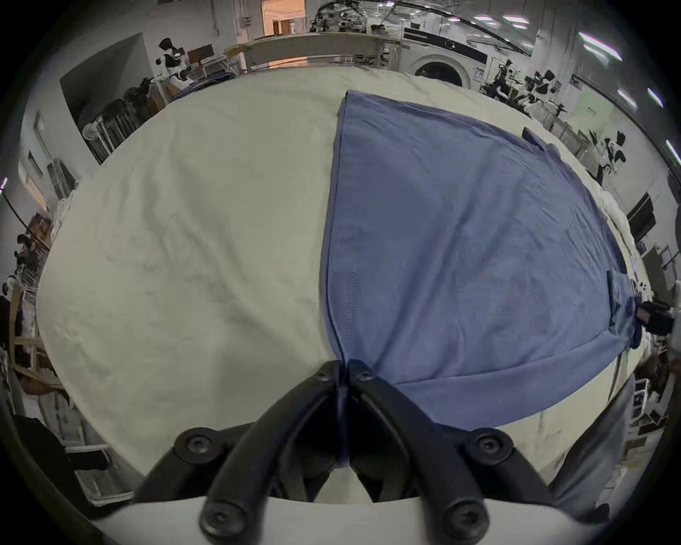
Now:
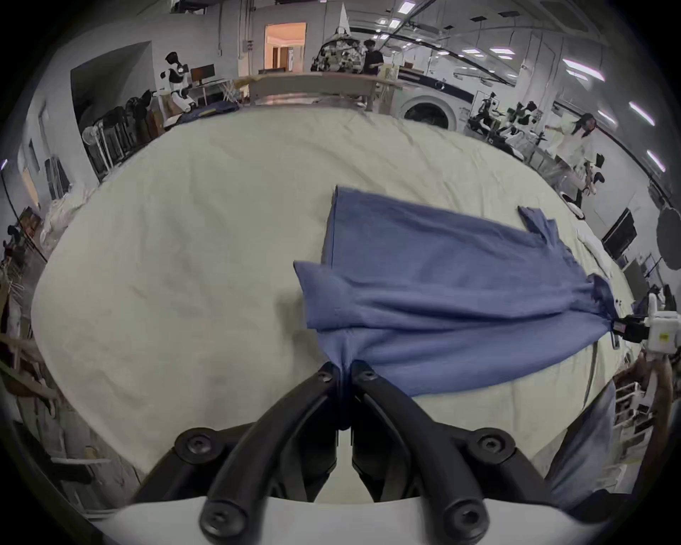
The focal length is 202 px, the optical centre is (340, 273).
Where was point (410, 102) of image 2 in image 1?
[419, 61]
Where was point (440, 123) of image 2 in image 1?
[452, 82]
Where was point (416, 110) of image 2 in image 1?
[427, 71]
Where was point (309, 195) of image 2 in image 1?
[296, 134]
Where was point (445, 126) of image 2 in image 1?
[458, 84]
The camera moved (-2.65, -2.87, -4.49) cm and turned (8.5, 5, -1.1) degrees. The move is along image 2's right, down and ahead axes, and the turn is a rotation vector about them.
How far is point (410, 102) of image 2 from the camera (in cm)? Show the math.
In image 1: (419, 61)
Lens distortion: too large to triangulate
Depth ≈ 100.4 cm
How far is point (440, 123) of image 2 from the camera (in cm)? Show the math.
In image 1: (452, 82)
Lens distortion: too large to triangulate
Depth ≈ 110.8 cm
